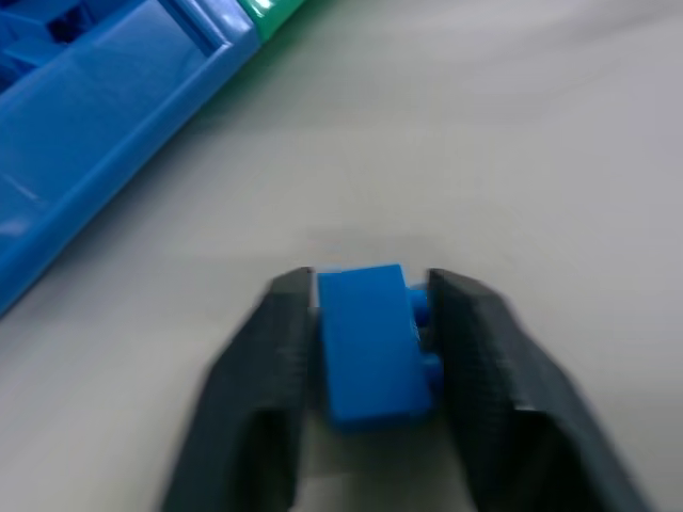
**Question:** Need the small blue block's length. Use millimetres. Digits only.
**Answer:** 31

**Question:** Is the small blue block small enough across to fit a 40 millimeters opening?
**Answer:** Yes

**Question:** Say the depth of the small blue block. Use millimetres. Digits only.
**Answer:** 82

